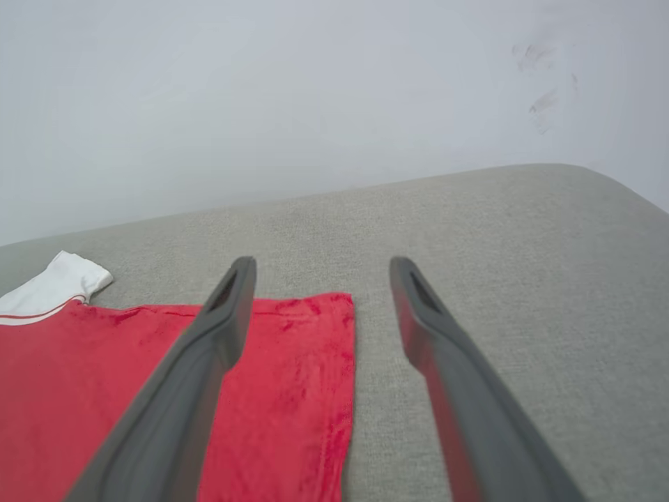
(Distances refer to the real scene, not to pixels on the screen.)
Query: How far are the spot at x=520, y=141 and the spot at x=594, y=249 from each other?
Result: 40.0cm
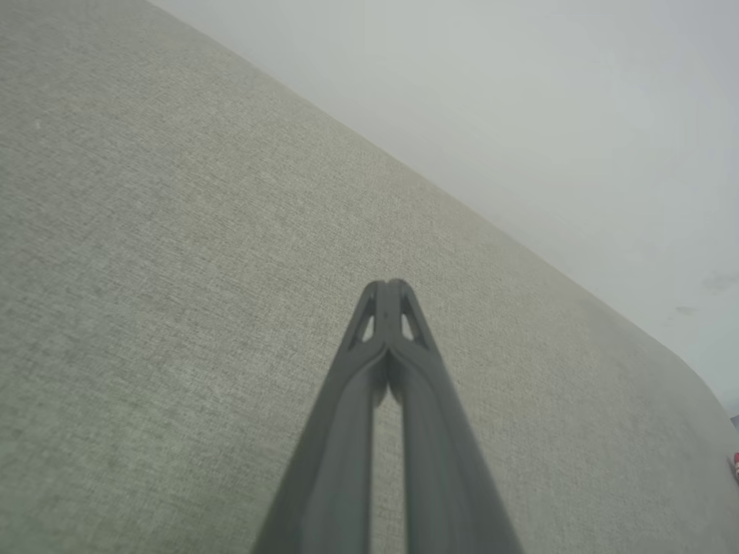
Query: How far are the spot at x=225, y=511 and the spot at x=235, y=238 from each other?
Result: 13.8cm
